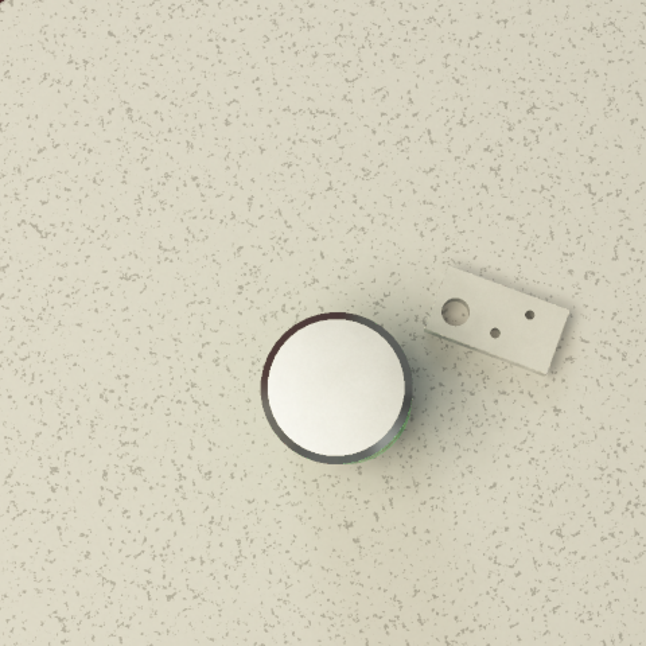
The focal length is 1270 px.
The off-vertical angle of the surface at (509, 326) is 90 deg.
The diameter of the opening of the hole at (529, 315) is 5 millimeters.
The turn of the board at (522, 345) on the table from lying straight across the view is 21 deg.
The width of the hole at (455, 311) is 16 millimeters.
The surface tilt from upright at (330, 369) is 90 deg.
